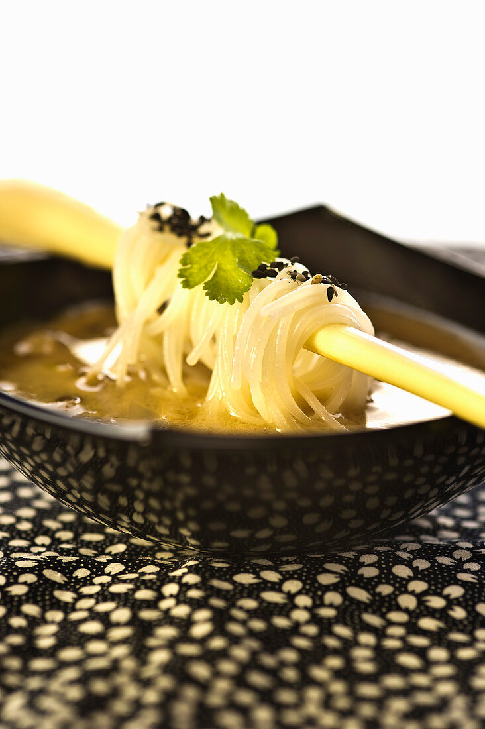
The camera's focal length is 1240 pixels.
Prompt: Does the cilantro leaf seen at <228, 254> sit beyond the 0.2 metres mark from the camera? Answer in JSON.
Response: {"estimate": true}

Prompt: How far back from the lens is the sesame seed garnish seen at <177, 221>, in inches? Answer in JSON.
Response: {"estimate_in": 16.9}

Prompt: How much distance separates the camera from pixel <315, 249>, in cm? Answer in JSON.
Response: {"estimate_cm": 51.6}

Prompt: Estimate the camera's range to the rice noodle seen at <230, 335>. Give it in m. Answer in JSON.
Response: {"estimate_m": 0.379}

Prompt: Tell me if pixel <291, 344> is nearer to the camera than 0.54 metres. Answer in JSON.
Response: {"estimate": true}

